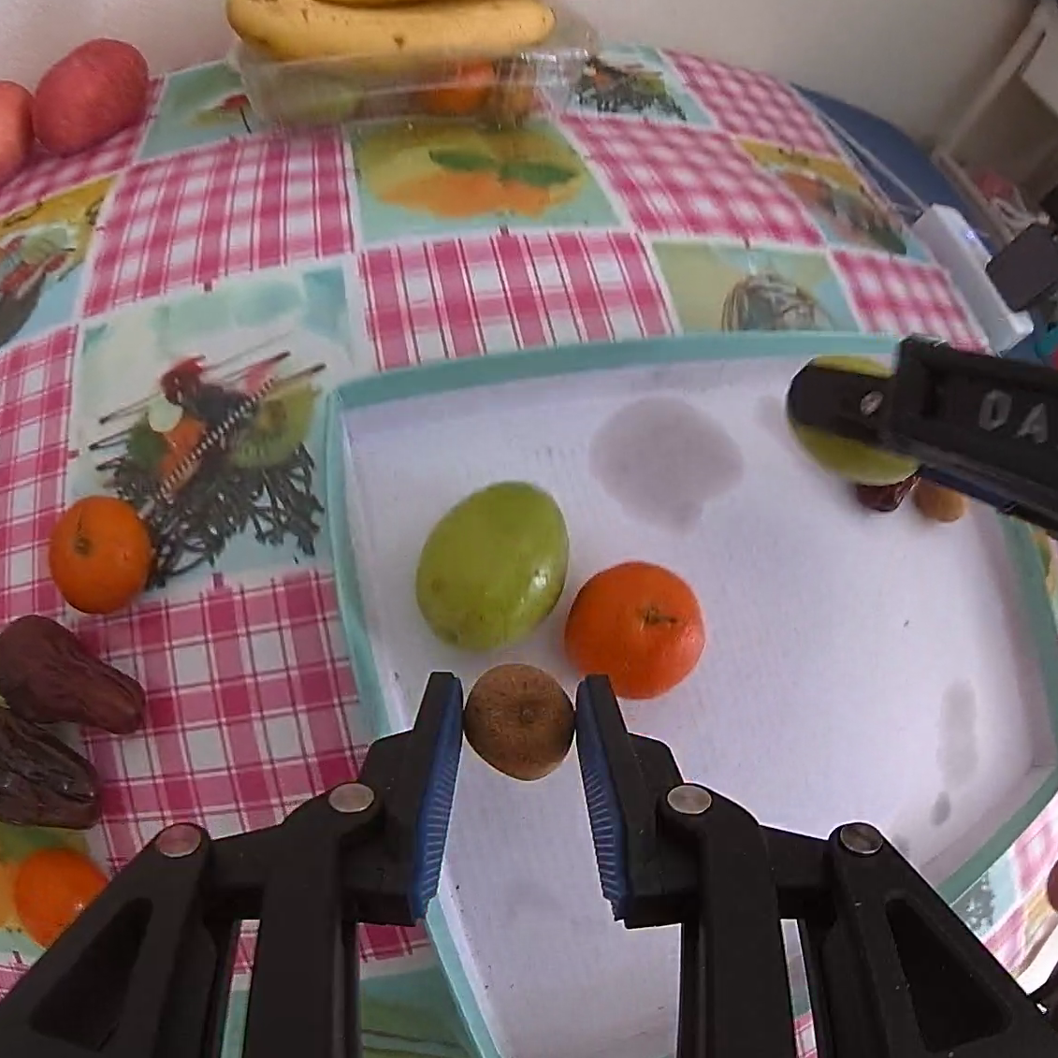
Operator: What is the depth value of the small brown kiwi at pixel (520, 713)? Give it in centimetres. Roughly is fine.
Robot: 11 centimetres
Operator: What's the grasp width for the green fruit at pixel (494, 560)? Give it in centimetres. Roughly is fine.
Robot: 5 centimetres
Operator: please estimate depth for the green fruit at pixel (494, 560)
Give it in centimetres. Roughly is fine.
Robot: 14 centimetres
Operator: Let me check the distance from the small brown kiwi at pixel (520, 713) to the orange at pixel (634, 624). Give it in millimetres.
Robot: 47 millimetres
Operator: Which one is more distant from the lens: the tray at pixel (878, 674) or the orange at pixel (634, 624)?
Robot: the tray
